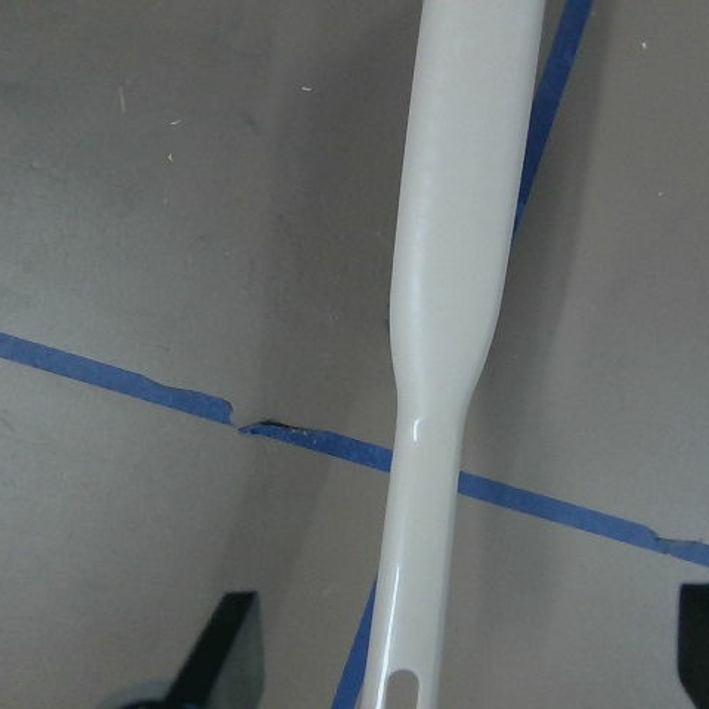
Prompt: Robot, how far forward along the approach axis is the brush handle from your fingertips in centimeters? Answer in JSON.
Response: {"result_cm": 7.2}

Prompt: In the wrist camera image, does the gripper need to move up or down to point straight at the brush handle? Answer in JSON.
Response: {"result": "up"}

